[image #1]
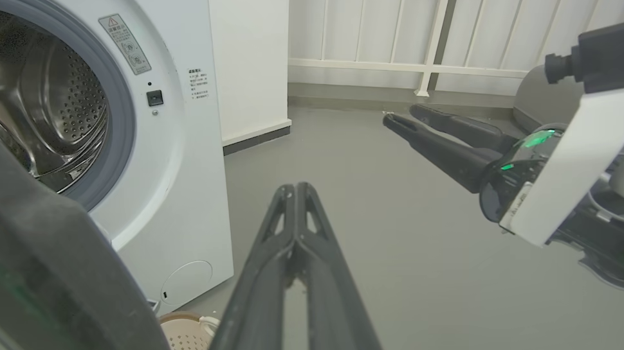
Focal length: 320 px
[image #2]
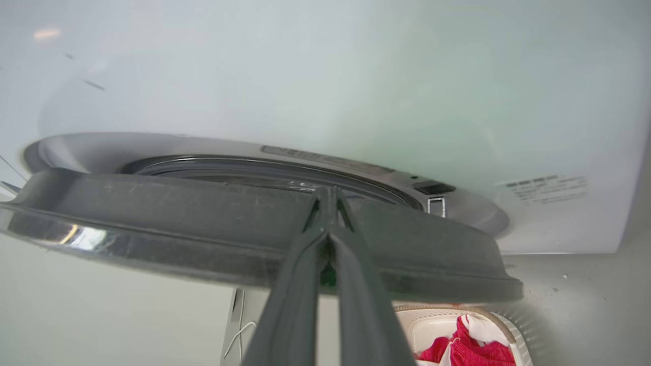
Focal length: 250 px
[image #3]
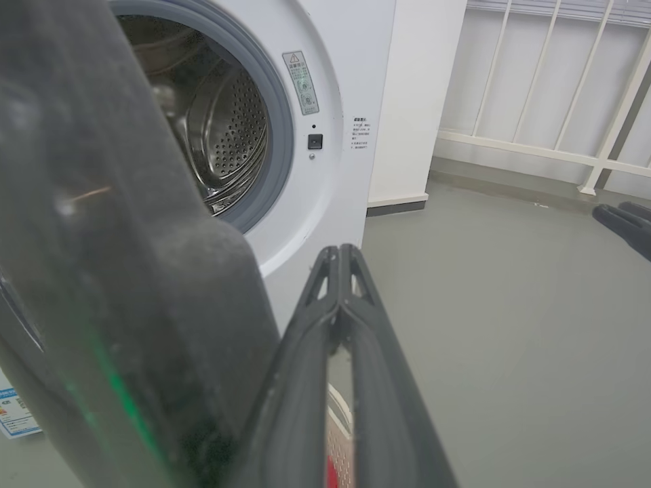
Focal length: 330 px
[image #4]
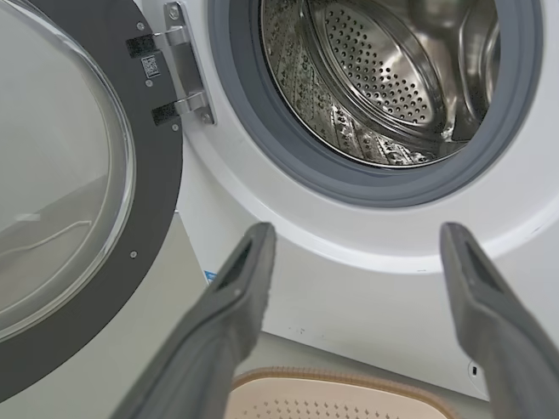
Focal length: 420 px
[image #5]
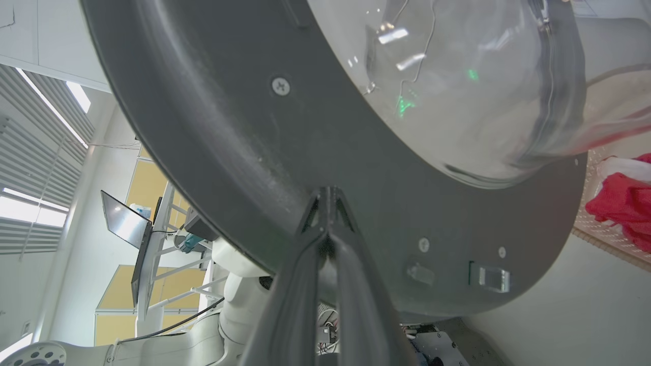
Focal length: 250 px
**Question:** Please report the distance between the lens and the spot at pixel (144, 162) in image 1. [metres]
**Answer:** roughly 0.50 metres

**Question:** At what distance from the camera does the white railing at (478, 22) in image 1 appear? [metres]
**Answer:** roughly 1.73 metres

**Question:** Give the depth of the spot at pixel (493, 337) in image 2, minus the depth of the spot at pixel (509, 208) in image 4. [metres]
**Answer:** 0.09 metres

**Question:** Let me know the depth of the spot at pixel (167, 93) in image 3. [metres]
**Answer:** roughly 0.72 metres

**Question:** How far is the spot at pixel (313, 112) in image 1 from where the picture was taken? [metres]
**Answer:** roughly 1.76 metres

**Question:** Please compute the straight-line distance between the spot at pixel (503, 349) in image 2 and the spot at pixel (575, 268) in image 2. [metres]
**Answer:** roughly 0.20 metres

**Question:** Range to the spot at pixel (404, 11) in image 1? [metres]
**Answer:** roughly 1.75 metres

